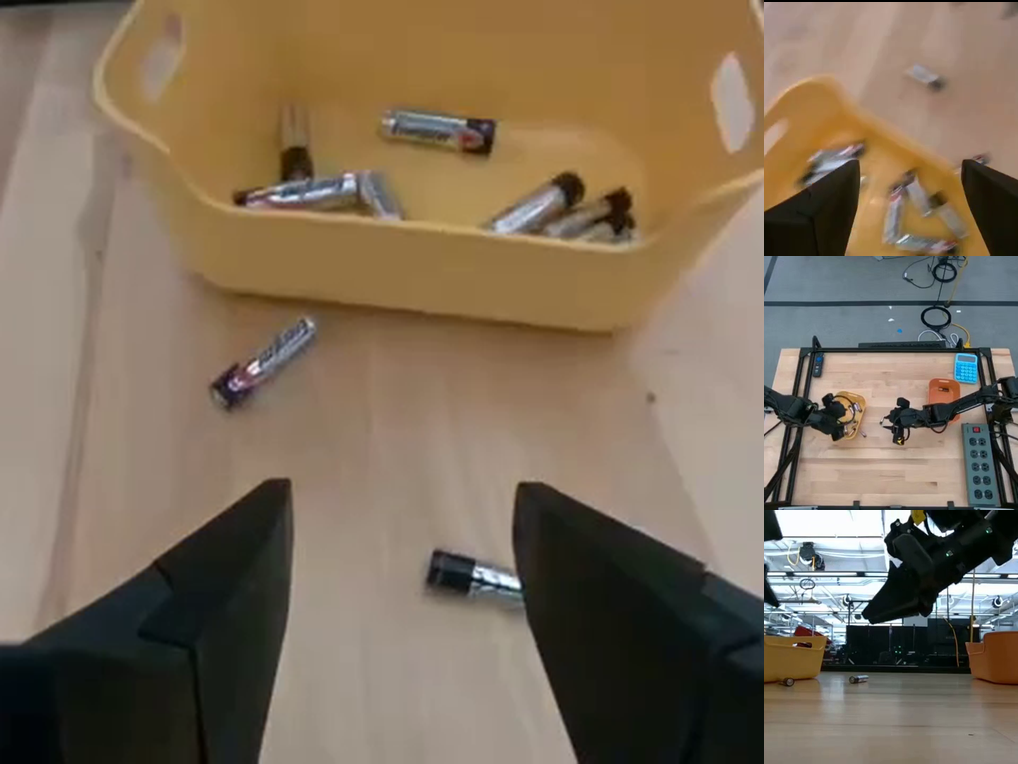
> If the gripper were to line up with the yellow tray at <427, 268>, would it shift left or right?
right
> So how far away from us is the yellow tray at <427, 268> in this picture? No need to be exact.
9 in
> How should the TCP move vertically in its camera image, up or down, to point straight at the yellow tray at <427, 268>?
up
